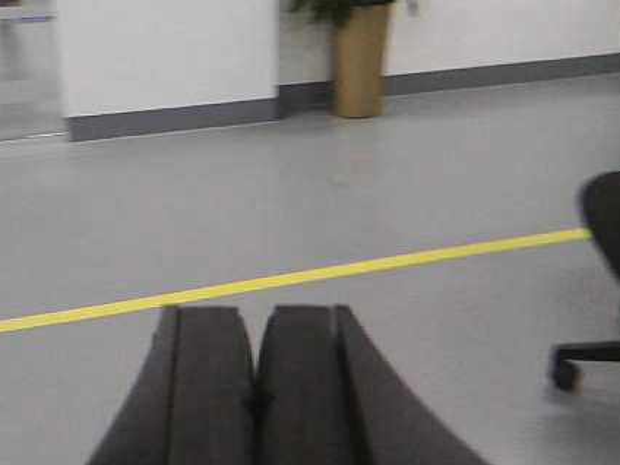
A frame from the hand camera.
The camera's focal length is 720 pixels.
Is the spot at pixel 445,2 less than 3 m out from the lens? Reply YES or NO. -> NO
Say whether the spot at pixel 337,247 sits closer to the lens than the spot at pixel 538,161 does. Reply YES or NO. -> YES
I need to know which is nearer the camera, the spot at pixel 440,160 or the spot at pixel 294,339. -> the spot at pixel 294,339
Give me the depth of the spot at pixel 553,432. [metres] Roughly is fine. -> 1.6 m
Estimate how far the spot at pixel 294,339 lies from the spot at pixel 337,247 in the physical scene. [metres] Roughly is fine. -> 2.2 m
